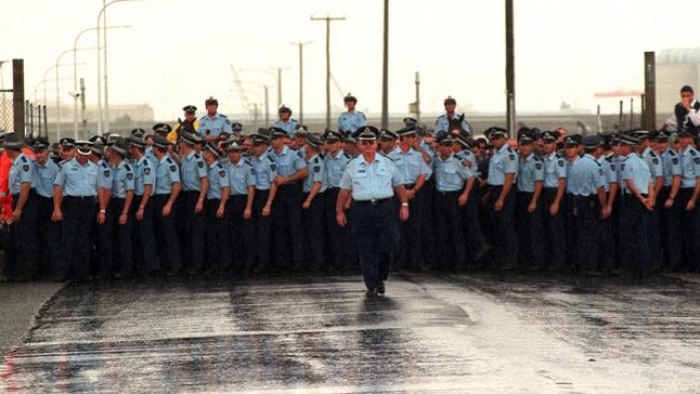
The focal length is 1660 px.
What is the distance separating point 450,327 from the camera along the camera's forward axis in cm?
1402

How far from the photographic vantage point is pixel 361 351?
41.0 feet

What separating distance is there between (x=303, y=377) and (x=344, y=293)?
6975mm

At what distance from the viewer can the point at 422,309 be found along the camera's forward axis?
51.9 feet

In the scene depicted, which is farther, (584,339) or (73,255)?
(73,255)

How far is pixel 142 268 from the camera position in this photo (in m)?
22.4

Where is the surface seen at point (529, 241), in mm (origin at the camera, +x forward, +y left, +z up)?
(22984, -2483, -623)

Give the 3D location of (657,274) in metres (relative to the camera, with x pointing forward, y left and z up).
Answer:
(21.70, -4.02, -1.01)

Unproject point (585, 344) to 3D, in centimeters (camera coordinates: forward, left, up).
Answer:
(1277, -181, -114)

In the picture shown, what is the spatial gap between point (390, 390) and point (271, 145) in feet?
41.6

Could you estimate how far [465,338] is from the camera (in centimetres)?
1317

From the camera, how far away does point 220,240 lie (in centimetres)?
2264

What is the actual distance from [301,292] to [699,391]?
855cm

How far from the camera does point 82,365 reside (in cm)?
1224

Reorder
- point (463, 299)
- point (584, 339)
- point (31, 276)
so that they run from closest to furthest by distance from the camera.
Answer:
point (584, 339) → point (463, 299) → point (31, 276)

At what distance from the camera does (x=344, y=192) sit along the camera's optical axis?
18.3 meters

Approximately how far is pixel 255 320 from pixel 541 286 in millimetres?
5090

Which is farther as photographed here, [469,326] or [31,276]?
[31,276]

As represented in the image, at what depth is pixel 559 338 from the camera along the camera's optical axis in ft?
43.3

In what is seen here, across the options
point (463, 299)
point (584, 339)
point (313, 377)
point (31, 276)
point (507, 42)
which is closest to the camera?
point (313, 377)

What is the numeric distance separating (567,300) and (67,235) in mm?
7545

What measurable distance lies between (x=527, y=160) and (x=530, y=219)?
81 cm

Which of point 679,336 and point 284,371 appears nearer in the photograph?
point 284,371
